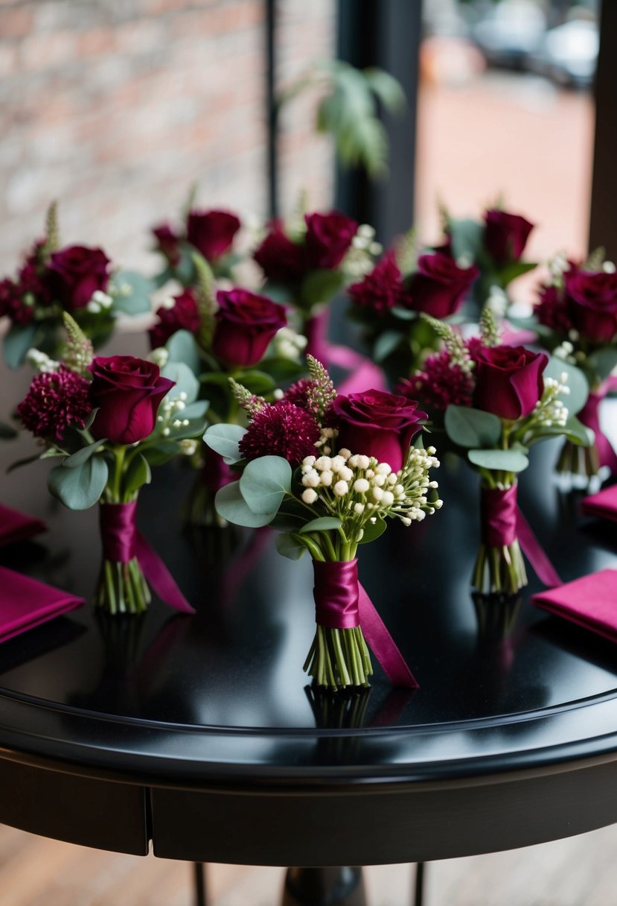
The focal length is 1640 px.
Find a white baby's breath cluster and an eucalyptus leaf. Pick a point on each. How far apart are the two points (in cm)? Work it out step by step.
White baby's breath cluster: at (370, 489), depth ≈ 103.9 cm
Eucalyptus leaf: at (266, 483), depth ≈ 104.5 cm
Difference across the image ≈ 6.6 cm
Depth difference = 104.5 − 103.9 = 0.6 cm
Total distance = √(difference across the image² + depth difference²) = √(6.6² + 0.6²) = 6.6 cm
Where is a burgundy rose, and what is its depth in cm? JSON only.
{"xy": [377, 425], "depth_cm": 103.4}
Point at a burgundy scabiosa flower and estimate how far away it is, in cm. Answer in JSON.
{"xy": [280, 433], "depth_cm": 106.0}
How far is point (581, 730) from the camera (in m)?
1.041
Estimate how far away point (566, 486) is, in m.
1.402
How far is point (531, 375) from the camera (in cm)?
113.9
